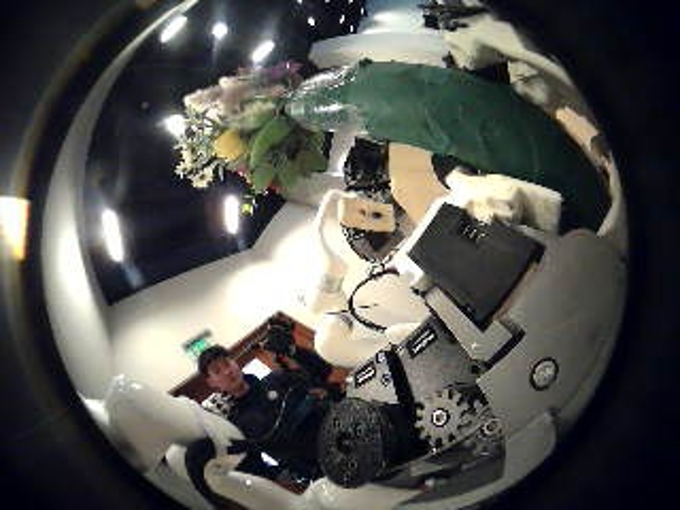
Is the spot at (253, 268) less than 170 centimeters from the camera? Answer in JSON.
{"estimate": false}

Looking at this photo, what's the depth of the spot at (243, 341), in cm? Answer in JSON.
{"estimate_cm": 138}

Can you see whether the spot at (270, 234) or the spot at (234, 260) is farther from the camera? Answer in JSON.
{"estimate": "spot at (270, 234)"}

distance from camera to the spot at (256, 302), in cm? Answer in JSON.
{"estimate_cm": 201}

